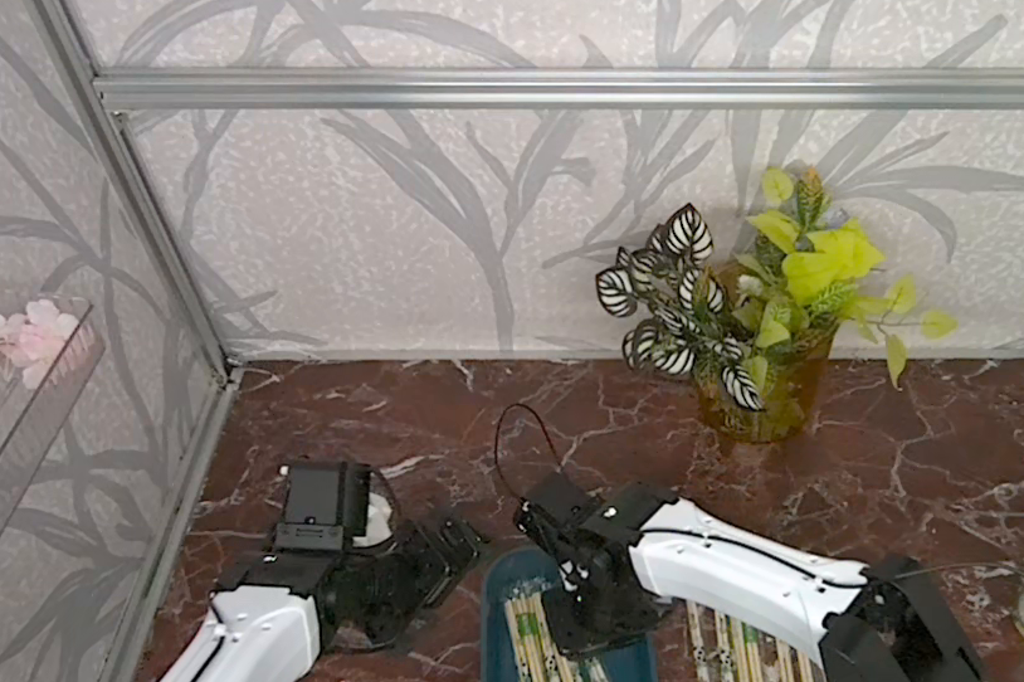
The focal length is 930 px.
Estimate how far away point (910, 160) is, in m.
1.053
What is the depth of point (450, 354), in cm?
124.7
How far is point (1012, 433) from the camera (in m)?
1.154
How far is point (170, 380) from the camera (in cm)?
117.5
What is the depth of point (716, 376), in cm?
96.5
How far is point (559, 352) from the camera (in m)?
1.253
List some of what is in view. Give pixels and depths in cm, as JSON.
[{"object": "pink artificial flower", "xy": [25, 346], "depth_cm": 77.7}, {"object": "amber glass vase", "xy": [785, 381], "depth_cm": 118.4}, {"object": "green artificial plant", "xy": [798, 274], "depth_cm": 97.9}]
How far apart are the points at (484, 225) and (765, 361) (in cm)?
39.5
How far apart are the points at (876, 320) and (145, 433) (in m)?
0.857
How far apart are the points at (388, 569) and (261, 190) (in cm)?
55.0
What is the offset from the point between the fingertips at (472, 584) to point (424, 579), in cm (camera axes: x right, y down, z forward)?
-2.5, -1.9, -9.6
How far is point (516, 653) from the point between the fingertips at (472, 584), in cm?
11.2
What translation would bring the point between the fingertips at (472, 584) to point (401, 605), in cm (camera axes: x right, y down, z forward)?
-4.1, 0.0, -11.1
